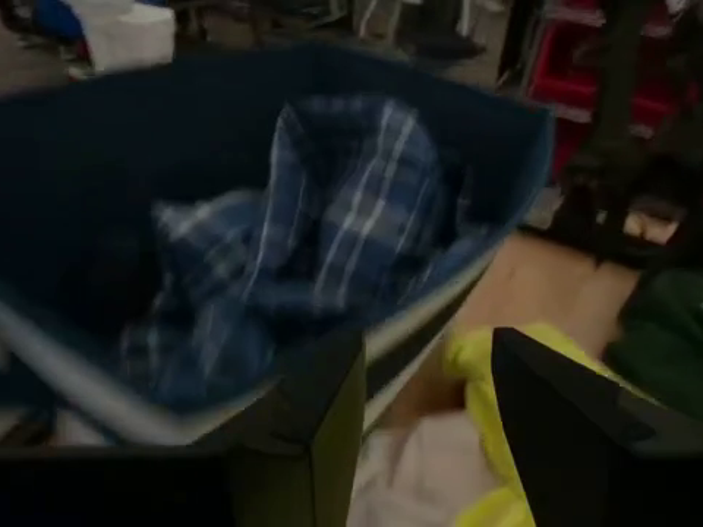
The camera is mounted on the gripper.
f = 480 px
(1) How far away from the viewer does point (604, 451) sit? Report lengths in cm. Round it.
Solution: 6 centimetres.
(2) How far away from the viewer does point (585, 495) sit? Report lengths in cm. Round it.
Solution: 6 centimetres.
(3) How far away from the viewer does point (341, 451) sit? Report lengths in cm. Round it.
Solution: 8 centimetres.
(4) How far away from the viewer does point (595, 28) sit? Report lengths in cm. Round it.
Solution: 165 centimetres.
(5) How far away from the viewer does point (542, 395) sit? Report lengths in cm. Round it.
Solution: 8 centimetres.
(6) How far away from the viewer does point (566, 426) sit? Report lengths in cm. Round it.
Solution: 7 centimetres.
